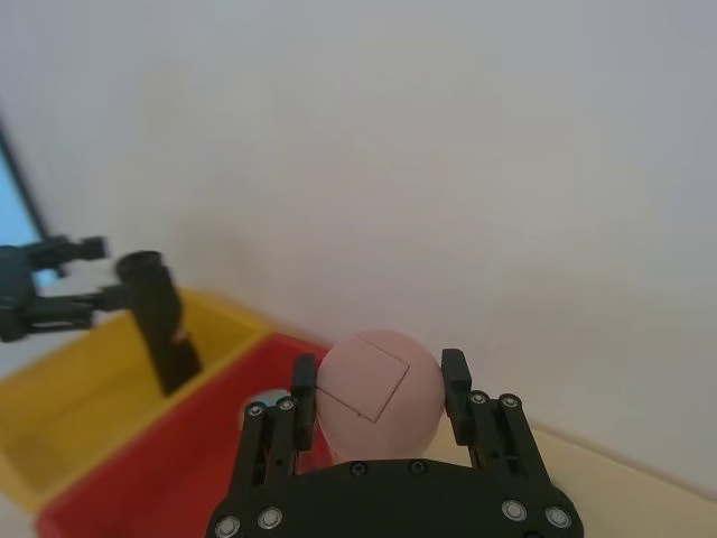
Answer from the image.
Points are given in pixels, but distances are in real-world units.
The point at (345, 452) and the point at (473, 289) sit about 9.0 inches from each other.
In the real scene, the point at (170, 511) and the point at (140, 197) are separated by 19.0 inches, point to point.
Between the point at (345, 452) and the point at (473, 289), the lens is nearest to the point at (345, 452).
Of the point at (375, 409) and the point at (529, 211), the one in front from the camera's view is the point at (375, 409).
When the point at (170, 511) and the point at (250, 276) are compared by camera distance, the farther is the point at (250, 276).
